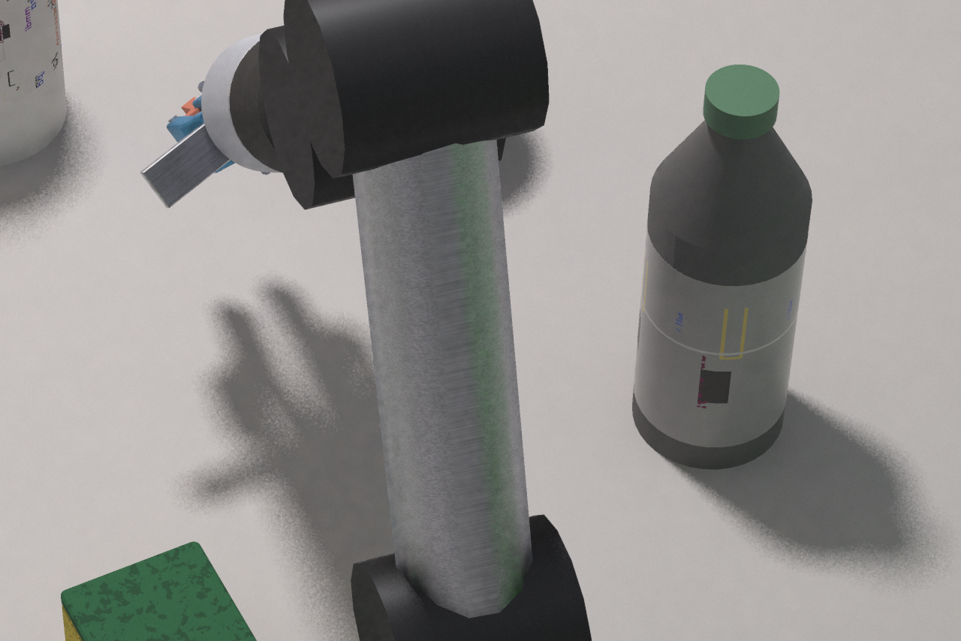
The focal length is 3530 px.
[INFO] pixel (670, 250) minus pixel (297, 40) depth: 0.26 metres.
[INFO] camera depth of the bottle at (721, 281): 1.46 metres.
[INFO] sensor-to-pixel (181, 564) distance: 1.45 metres.
[INFO] pixel (263, 148) observed depth: 1.37 metres.
[INFO] pixel (546, 539)/pixel (139, 534) farther from lens: Pixel (139, 534).
[INFO] range to pixel (0, 94): 1.63 metres.
